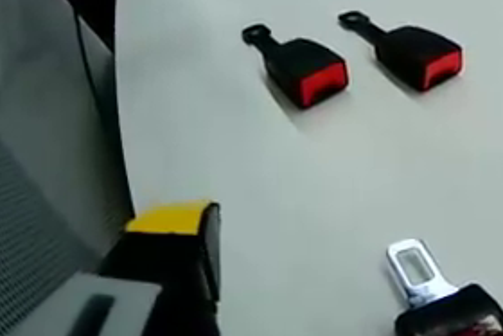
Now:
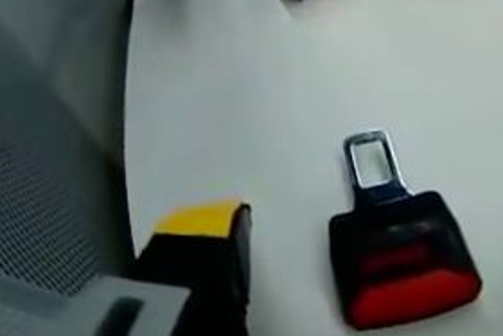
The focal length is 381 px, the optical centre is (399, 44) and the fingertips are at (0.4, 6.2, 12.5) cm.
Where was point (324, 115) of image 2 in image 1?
[355, 226]
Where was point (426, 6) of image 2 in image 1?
[421, 119]
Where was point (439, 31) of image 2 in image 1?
[438, 143]
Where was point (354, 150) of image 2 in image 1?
[396, 257]
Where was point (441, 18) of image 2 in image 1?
[435, 131]
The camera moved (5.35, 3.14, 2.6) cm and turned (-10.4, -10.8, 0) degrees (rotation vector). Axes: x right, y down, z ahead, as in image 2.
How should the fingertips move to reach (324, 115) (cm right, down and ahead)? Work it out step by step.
Match in image 1: (355, 226)
Lens distortion: large, but it mostly cancels out here
Corrected for the turn = (355, 226) rotated by (10.4, 10.8, 0) degrees = (428, 146)
Shift in x = 428 − 324 = 104 px
Pixels from centre = 428 − 399 = 29 px
Depth = (focal length × move right − pixels from centre × move ahead) / shift = (381 × 5.35 − 29 × 2.6) / 104 = (2038.35 − 75.4) / 104 = 1962.95 / 104 = 18.9 cm
Right of the camera = (x − centre x) × depth / focal length = (324 − 399) × 18.9 / 381 = -3.7 cm
Down from the camera = (y − centre y) × depth / focal length = (115 − 44) × 18.9 / 381 = 3.5 cm
Offset = (right, down, depth) − fingertips = (-3.7, 3.5, 18.9) − (0.4, 6.2, 12.5) = (-4.1, -2.7, 6.4) cm
Between the fingers? no
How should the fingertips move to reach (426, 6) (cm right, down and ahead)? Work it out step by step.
Match in image 1: (421, 119)
Lens distortion: small
Corrected for the turn = (421, 119) rotated by (10.4, 10.8, 0) degrees = (494, 50)
Shift in x = 494 − 426 = 68 px
Pixels from centre = 494 − 399 = 95 px
Depth = (focal length × move right − pixels from centre × move ahead) / shift = (381 × 5.35 − 95 × 2.6) / 68 = (2038.35 − 247) / 68 = 1791.35 / 68 = 26.3 cm
Right of the camera = (x − centre x) × depth / focal length = (426 − 399) × 26.3 / 381 = 1.9 cm
Down from the camera = (y − centre y) × depth / focal length = (6 − 44) × 26.3 / 381 = -2.6 cm
Offset = (right, down, depth) − fingertips = (1.9, -2.6, 26.3) − (0.4, 6.2, 12.5) = (1.5, -8.8, 13.8) cm
Between the fingers? no
